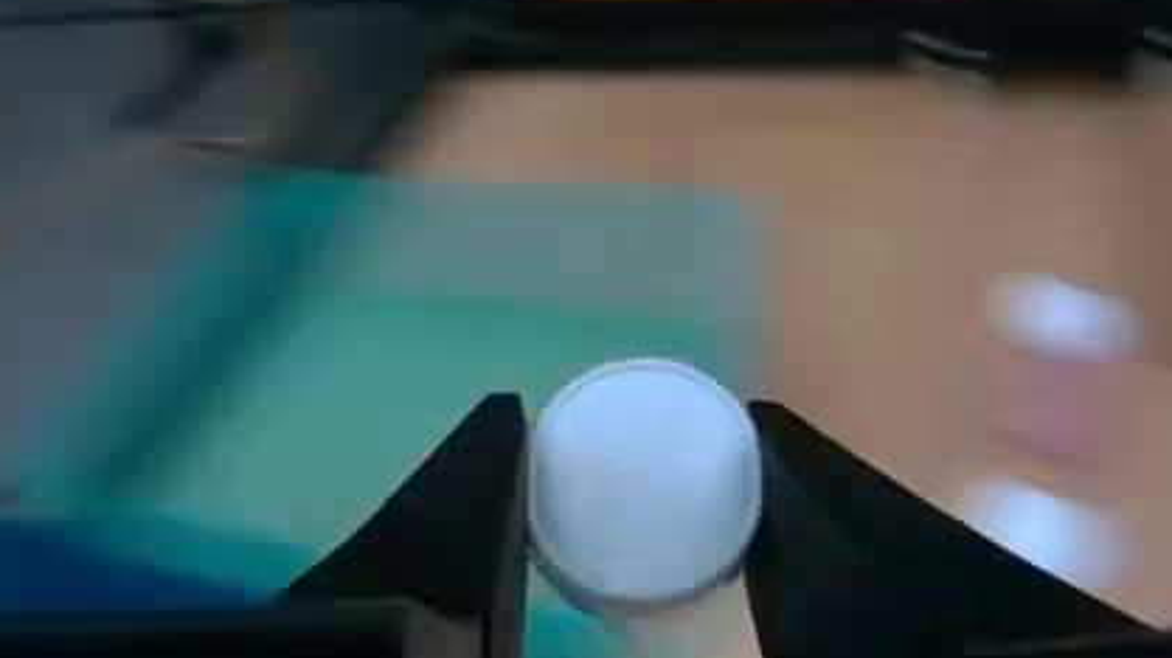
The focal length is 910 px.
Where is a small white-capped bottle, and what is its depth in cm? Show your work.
Pixel: (642, 485)
Endpoints: (645, 358), (645, 614)
Apparent size = 614 - 358 = 256 px
Real size ≈ 2.6 cm
Distance = focal length · real size / apparent size = 910 · 2.6 / 256 = 9.2 cm
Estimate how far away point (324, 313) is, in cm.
47.0
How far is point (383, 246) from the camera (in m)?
0.462
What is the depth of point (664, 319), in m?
0.415
